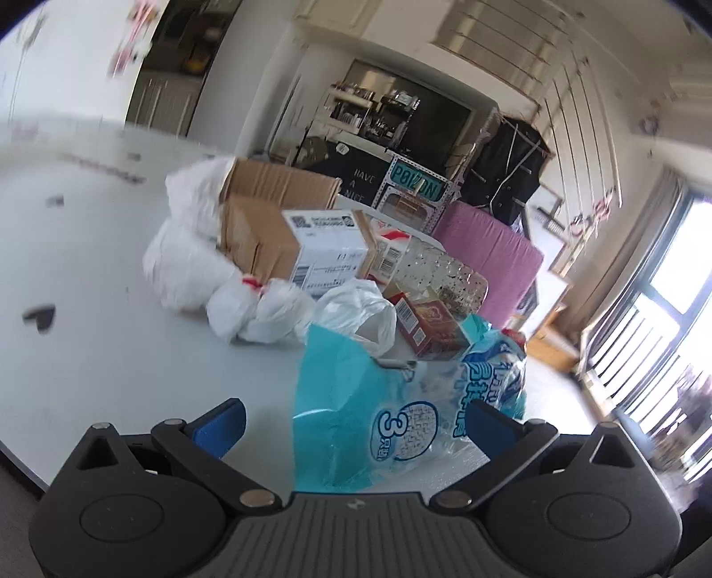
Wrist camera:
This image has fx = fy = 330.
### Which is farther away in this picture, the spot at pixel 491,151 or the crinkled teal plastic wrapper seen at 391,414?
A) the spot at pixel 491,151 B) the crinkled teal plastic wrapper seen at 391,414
A

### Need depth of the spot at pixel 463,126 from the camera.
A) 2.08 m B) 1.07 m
A

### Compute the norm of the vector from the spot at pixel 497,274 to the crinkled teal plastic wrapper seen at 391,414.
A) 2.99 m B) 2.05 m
B

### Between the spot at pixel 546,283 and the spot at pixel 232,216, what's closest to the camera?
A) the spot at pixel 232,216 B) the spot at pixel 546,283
A

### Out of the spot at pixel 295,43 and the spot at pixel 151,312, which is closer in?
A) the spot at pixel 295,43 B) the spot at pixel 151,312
B

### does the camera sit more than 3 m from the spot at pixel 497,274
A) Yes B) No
B

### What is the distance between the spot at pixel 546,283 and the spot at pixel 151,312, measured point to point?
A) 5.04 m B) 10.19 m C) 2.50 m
C

